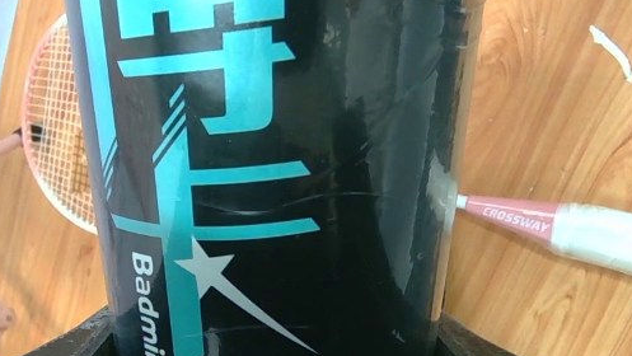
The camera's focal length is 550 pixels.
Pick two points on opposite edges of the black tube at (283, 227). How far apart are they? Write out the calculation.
Actual span ≈ 5.5 cm
Edge pixels: (99, 227), (449, 227)
Span in the image = 449 - 99 = 350 px
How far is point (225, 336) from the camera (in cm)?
8.0
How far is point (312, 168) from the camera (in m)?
0.071
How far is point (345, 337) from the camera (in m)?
0.081
